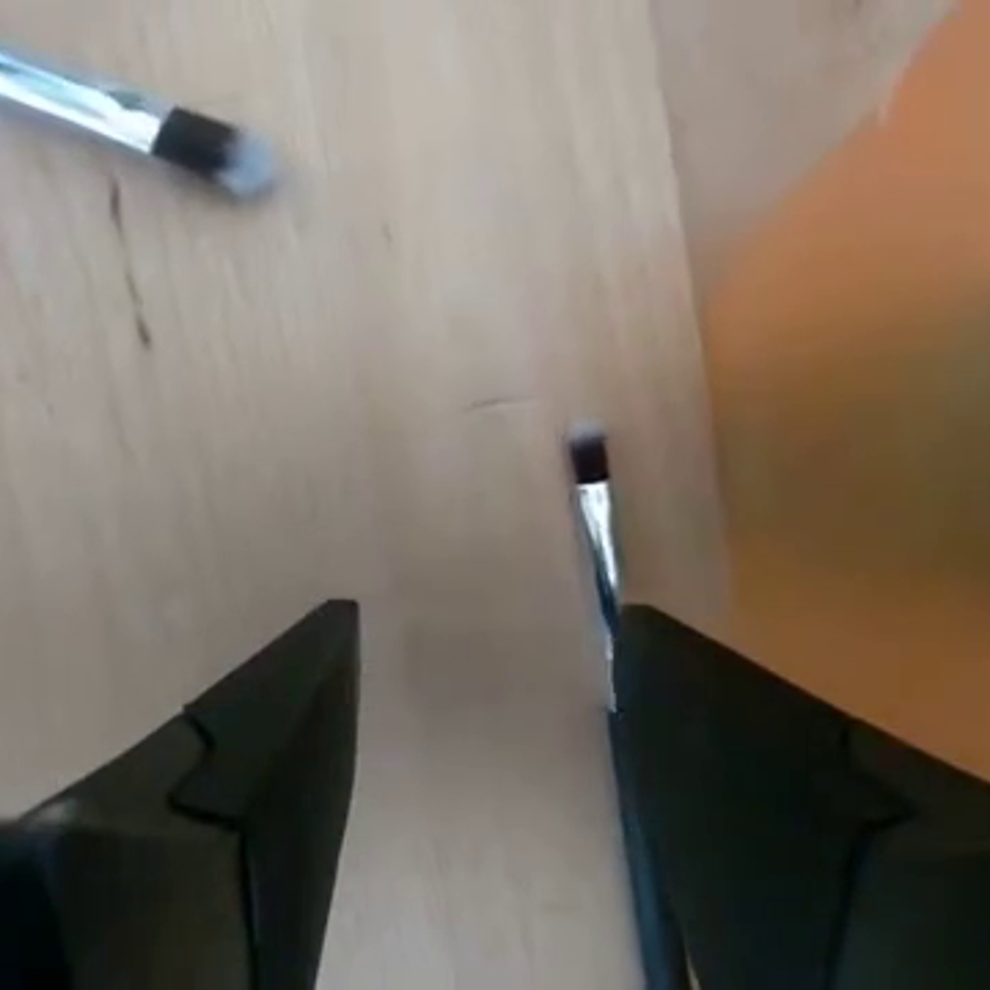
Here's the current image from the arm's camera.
### how far left-right is the thin brush at (595, 537) relative to the hand
[inches]
Right by 0.4 inches

### What distance separates the thin brush at (595, 537) from the camera?
A: 4.1 inches
B: 6.5 inches
A

